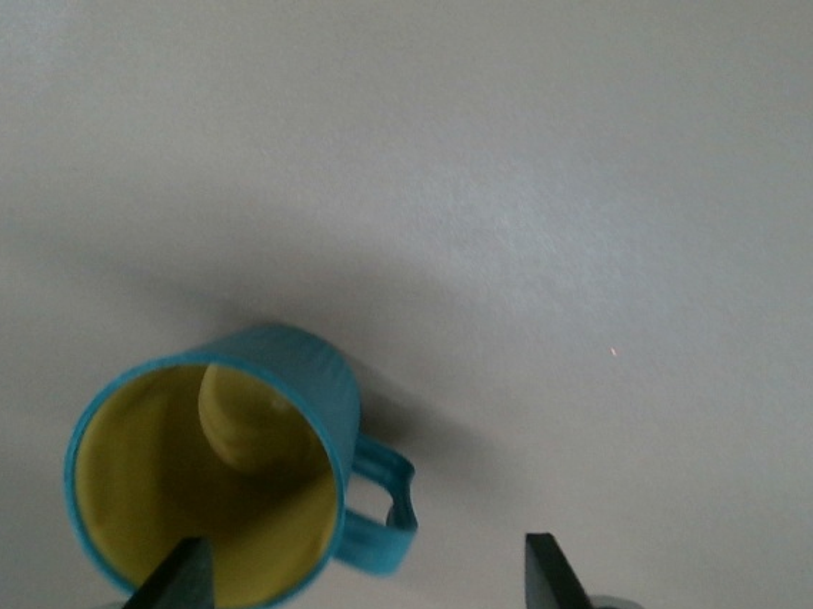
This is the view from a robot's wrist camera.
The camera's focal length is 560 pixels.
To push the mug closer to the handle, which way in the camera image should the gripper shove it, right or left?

right

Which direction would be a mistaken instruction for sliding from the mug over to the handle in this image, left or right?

left

